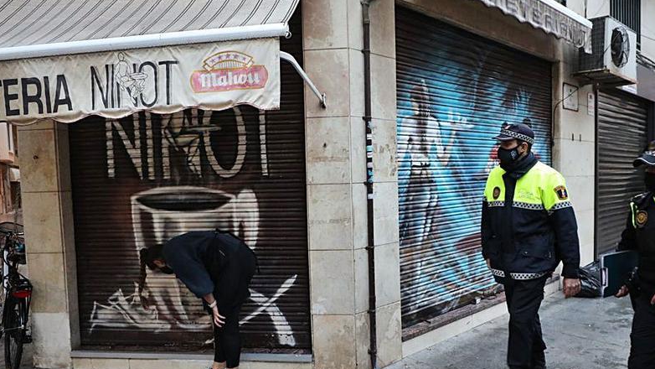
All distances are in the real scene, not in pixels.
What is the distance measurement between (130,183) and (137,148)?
0.33 m

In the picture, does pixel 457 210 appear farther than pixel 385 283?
Yes

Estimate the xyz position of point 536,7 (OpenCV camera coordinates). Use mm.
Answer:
(2311, -1940, 5866)

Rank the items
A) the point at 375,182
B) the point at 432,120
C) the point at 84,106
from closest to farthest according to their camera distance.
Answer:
1. the point at 84,106
2. the point at 375,182
3. the point at 432,120

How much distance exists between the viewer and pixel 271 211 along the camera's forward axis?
4.75 m

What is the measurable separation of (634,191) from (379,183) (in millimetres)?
8147

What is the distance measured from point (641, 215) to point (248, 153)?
3.10m

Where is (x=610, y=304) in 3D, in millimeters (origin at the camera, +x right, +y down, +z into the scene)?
(3614, 1536, 6533)

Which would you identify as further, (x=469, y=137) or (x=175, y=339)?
(x=469, y=137)

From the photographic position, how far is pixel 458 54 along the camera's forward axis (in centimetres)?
599

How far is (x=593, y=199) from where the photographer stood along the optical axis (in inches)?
329

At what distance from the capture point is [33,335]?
5.13 meters

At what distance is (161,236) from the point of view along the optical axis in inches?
196

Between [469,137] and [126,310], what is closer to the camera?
[126,310]

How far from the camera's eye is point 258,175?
475 centimetres

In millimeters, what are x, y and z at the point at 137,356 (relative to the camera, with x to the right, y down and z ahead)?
(-1714, 1559, 4874)

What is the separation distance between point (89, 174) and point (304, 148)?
208 cm

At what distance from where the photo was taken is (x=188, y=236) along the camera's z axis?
416 cm

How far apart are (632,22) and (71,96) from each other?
396 inches

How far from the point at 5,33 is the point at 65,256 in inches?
78.9

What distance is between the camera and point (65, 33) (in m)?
3.93

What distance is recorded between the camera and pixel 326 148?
175 inches

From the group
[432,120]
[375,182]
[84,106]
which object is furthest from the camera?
[432,120]
